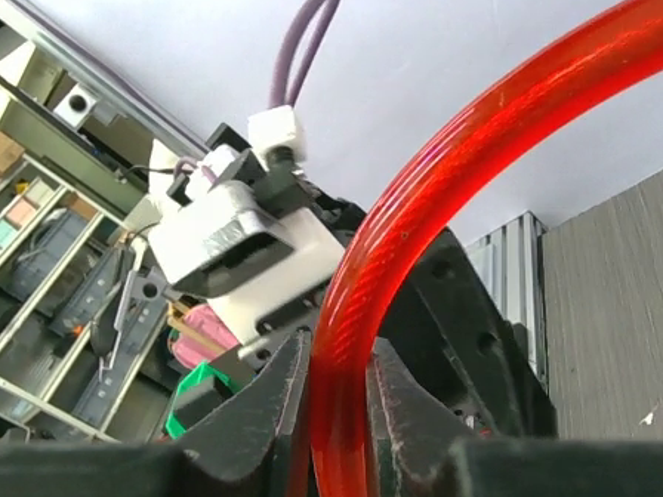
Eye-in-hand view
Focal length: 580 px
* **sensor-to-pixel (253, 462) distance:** 0.066 meters
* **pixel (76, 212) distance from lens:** 4.281 meters
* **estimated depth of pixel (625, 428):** 0.511 meters
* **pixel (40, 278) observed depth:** 3.916 meters
